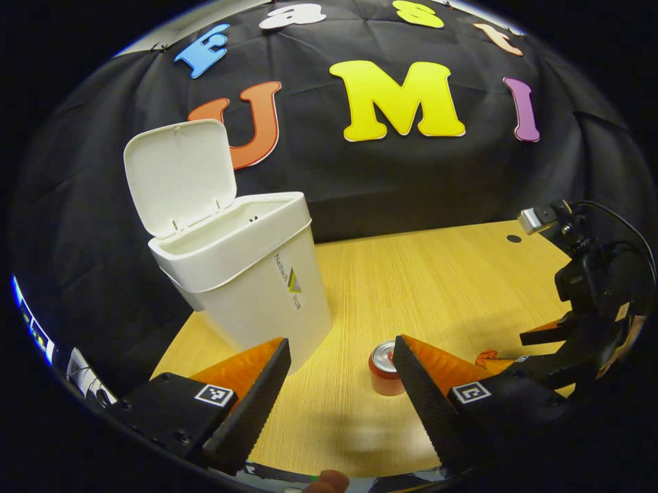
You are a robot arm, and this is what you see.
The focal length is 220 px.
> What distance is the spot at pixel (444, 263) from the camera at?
Approx. 48.3 centimeters
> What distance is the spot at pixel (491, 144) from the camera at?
Approx. 44.0 centimeters
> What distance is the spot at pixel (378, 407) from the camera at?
Approx. 21.7 centimeters
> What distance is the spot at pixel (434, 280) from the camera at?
Approx. 44.1 centimeters
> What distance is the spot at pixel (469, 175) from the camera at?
Approx. 50.4 centimeters
